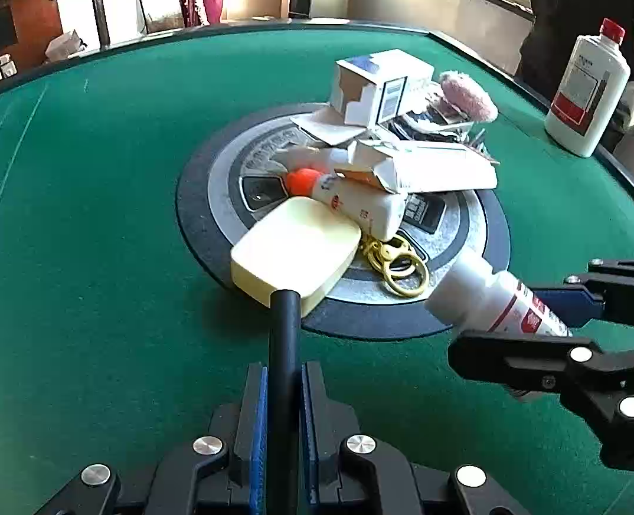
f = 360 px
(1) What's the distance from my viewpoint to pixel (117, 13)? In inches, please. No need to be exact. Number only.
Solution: 31
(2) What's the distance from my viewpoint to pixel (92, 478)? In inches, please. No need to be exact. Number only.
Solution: 2
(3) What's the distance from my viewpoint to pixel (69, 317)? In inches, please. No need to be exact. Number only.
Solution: 6
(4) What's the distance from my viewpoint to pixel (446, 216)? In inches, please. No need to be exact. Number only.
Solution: 9
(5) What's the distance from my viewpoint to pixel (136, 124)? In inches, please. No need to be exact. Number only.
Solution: 11
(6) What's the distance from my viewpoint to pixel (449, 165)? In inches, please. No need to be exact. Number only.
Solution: 9
